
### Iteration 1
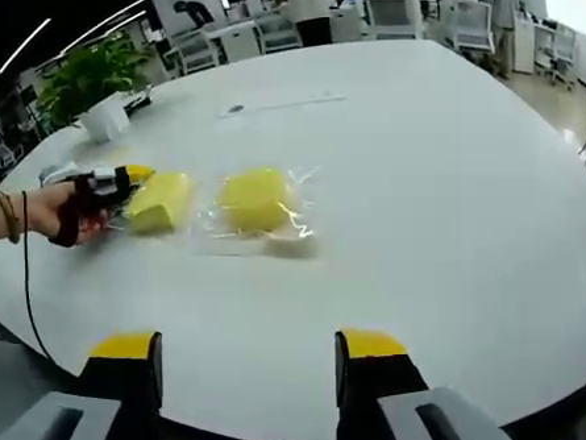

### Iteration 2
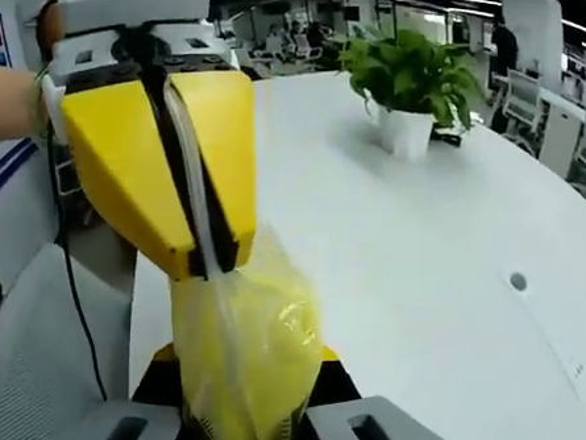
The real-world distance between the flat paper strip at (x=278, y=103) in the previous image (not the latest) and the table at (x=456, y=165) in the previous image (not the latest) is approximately 15.7 inches.
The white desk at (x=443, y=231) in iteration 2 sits 18.1 inches from the camera.
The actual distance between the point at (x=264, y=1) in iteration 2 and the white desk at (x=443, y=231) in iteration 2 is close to 241.1 inches.
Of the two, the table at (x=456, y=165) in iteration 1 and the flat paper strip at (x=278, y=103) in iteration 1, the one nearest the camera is the table.
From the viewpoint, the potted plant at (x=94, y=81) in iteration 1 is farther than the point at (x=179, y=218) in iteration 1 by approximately 7.6 inches.
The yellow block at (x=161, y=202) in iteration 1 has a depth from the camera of 13.0 inches.
